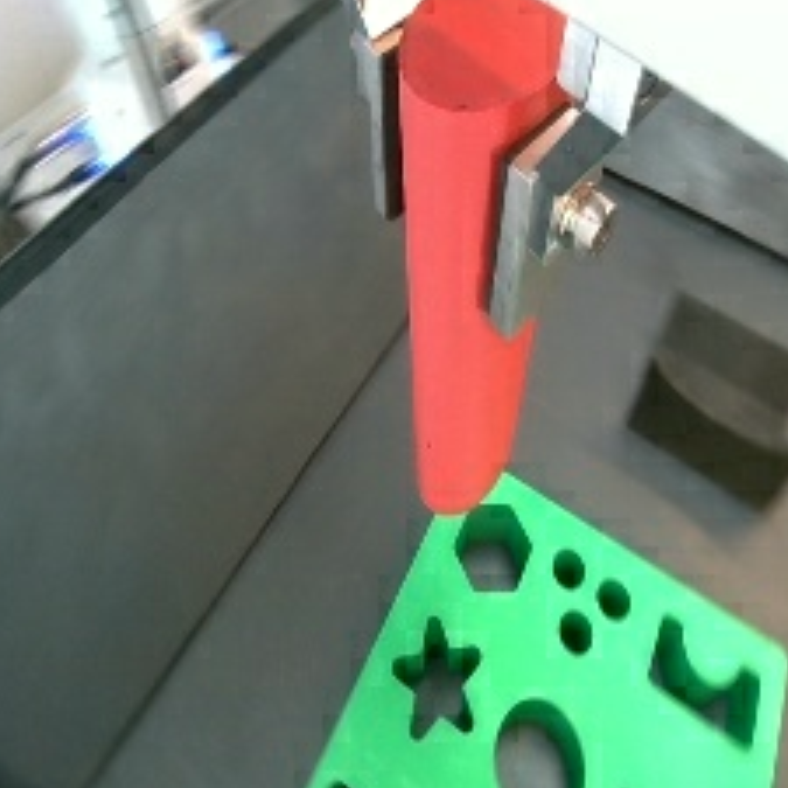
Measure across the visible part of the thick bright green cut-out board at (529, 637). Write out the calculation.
Actual size ~ 24.6 cm
Endpoints: (379, 637), (765, 637)
Size in the image = 765 - 379 = 386 px
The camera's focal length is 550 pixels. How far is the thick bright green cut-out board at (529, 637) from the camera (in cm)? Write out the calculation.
Depth = focal length * actual size / size in the image = 550 * 24.6 / 386 = 35.1 cm
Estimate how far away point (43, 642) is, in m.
0.349
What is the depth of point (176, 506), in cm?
40.1
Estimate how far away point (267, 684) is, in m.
0.389
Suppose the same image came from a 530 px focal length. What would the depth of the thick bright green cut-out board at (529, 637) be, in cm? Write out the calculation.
Depth = focal length * actual size / size in the image = 530 * 24.6 / 386 = 33.8 cm
